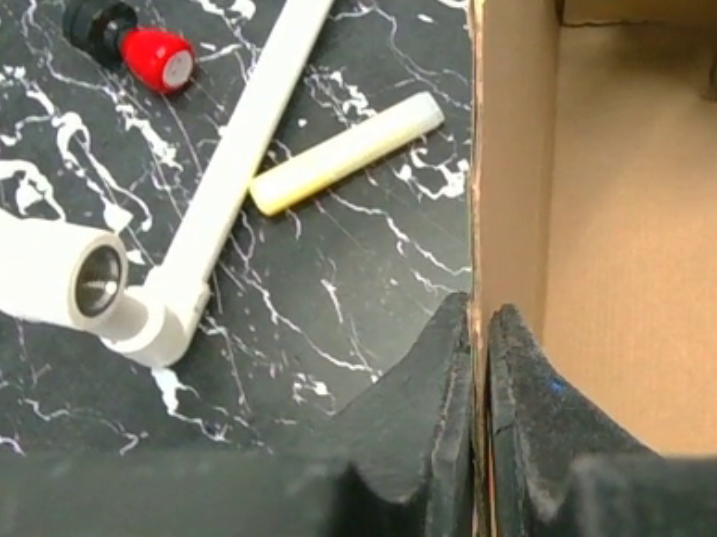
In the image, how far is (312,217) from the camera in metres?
0.47

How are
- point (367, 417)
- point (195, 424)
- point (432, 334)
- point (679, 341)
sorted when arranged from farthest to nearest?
point (195, 424)
point (679, 341)
point (432, 334)
point (367, 417)

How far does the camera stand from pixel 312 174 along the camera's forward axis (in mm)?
463

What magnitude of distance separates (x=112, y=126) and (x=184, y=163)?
0.06 metres

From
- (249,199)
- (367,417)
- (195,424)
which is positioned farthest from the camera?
(249,199)

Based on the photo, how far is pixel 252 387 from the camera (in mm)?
448

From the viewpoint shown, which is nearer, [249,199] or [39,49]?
[249,199]

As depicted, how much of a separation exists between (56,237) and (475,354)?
237 mm

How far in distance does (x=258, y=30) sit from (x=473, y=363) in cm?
45.3

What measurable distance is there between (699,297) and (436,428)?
13.21 inches

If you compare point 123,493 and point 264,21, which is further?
point 264,21

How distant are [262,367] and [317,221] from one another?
8.8 cm

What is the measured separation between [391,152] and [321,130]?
4.7 centimetres

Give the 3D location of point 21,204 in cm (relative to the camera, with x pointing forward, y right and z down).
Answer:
(52.0, -20.0, -4.0)

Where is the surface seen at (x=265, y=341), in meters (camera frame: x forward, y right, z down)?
(0.455, -0.048, 0.039)

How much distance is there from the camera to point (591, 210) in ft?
1.33

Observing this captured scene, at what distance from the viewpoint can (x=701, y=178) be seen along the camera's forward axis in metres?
0.39

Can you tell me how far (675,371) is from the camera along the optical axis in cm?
37.5

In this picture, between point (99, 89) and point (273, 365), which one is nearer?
point (273, 365)

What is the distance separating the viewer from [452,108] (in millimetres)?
476

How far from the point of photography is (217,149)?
1.558ft

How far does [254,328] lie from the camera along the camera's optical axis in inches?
18.07

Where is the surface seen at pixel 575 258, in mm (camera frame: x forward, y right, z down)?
(401, 111, -5)
